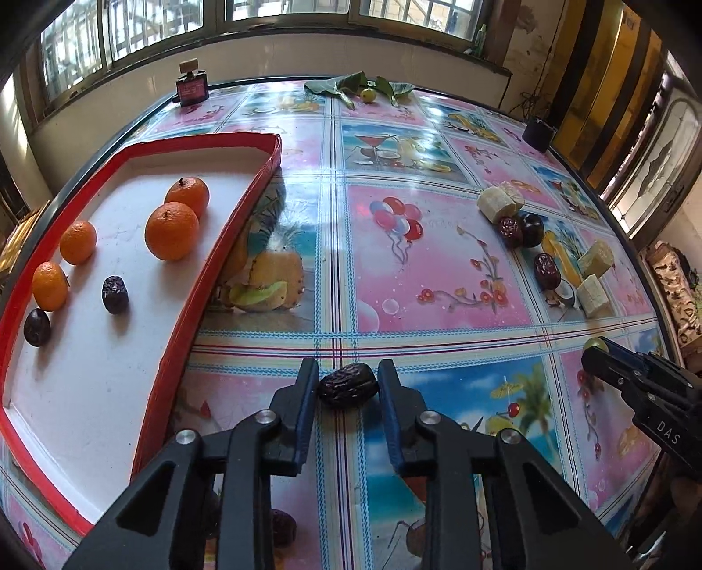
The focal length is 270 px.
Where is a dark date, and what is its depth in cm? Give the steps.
Location: (348, 383)
Edge pixels: (322, 401), (374, 375)
Size in the image = sqrt((374 - 322)^2 + (401 - 375)^2) = 58 px
True size: about 2.5 cm
Distance from the camera = focal length * true size / size in the image = 270 * 2.5 / 58 = 11.6 cm
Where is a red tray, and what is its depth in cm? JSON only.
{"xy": [227, 246], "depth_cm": 13.4}
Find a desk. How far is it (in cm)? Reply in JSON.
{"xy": [438, 280], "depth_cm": 15.7}
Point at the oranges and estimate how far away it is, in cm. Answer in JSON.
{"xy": [171, 230], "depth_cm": 12.1}
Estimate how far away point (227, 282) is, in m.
0.142
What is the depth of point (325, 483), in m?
0.095
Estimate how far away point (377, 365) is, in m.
0.127
